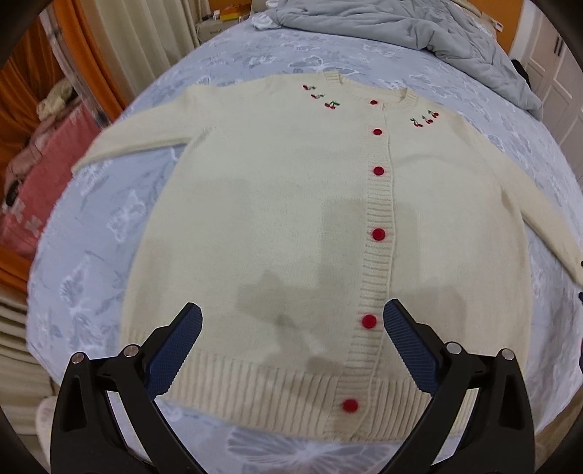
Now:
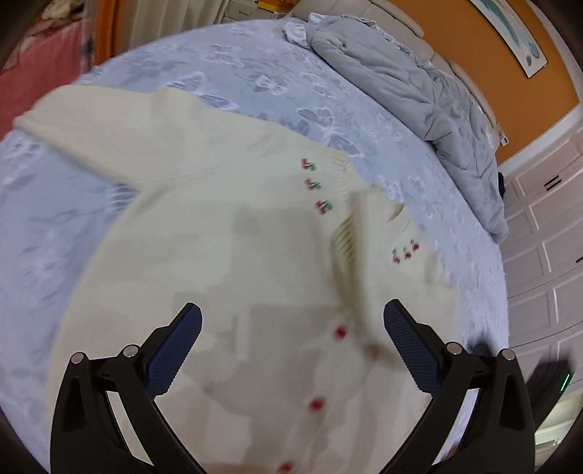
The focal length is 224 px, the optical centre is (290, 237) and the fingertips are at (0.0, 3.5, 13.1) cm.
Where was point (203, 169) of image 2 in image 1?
[231, 114]
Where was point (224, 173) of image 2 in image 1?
[246, 111]
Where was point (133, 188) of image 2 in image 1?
[184, 142]
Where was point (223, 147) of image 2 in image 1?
[240, 100]
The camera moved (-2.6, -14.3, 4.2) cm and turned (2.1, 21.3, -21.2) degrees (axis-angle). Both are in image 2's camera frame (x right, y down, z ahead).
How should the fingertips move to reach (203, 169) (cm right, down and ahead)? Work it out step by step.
Match in image 1: (231, 114)
Lens distortion: too large to triangulate
Depth ~ 23.1 cm
Right of the camera ~ -9.8 cm
Down from the camera ~ -7.6 cm
From the fingertips = (right, down, depth) - fingertips = (-9.8, -7.6, 23.1) - (0.0, 3.5, 13.1) = (-9.8, -11.1, 10.0) cm
Between the fingers? no
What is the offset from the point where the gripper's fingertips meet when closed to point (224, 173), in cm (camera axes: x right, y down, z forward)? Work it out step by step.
Match in image 1: (246, 111)
Lens distortion: too large to triangulate
Depth ~ 24.1 cm
Right of the camera ~ -7.6 cm
Down from the camera ~ -7.3 cm
From the fingertips = (right, down, depth) - fingertips = (-7.6, -7.3, 24.1) - (0.0, 3.5, 13.1) = (-7.6, -10.8, 11.0) cm
Between the fingers? no
